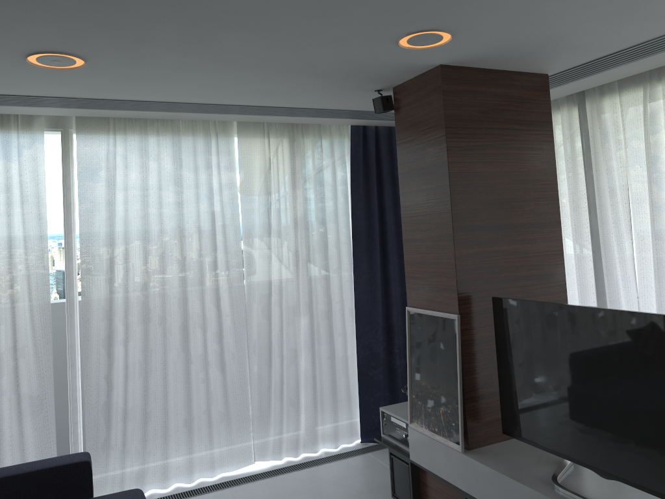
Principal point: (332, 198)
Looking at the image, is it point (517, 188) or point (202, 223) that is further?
point (202, 223)

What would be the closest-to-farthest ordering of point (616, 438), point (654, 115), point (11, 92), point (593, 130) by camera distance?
point (616, 438) → point (11, 92) → point (654, 115) → point (593, 130)

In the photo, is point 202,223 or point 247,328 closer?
point 202,223

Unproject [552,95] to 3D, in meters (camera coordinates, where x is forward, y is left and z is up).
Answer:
(4.06, -1.56, 0.73)

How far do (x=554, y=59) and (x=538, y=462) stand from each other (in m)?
2.09

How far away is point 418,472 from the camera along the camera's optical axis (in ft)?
11.2

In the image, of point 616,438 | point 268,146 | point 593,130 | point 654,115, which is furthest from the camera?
point 268,146

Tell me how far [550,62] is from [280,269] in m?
2.39

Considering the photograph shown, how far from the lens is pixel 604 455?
241 centimetres

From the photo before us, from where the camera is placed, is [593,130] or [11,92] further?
[593,130]

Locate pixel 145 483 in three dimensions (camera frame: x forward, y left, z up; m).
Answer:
(3.85, 1.25, -1.91)

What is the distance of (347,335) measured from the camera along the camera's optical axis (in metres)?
4.62

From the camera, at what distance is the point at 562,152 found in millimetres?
4309

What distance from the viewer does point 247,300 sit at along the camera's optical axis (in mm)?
4258

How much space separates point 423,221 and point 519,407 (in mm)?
1085

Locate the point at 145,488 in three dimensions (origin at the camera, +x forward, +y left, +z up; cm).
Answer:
(385, 125, -195)

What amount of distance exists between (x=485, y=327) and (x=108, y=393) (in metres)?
2.46

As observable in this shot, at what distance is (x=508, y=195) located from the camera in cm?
324

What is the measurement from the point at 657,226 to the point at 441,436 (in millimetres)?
1868

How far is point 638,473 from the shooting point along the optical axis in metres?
2.27

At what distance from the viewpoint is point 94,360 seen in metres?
3.81

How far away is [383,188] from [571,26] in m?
2.38

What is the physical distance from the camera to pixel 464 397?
118 inches
